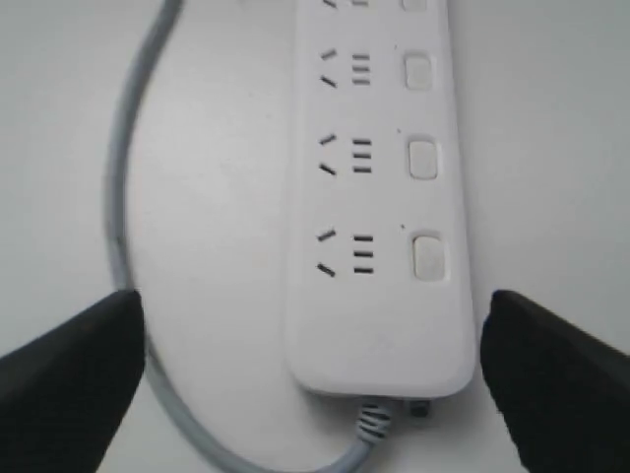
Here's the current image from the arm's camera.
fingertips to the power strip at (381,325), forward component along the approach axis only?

5.5 cm.

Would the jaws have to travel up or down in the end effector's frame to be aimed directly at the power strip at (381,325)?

Down.

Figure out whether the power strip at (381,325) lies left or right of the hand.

Right.

